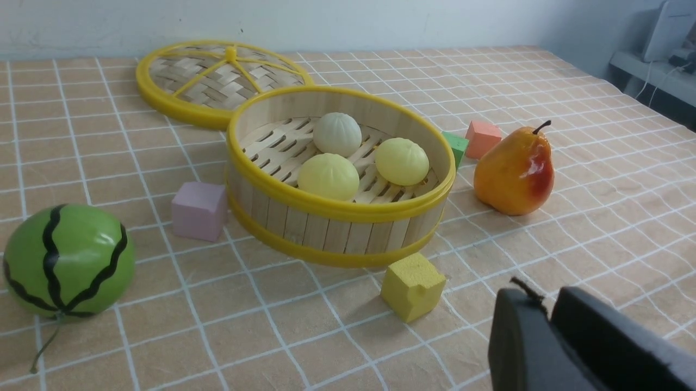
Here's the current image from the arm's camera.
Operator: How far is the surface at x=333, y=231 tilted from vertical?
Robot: Roughly 4 deg.
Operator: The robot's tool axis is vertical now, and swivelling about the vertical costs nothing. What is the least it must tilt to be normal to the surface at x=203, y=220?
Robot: Roughly 86 deg.
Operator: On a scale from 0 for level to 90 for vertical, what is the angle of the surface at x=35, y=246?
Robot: Roughly 33 deg.
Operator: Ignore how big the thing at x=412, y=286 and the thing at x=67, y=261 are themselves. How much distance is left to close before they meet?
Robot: Roughly 183 mm.
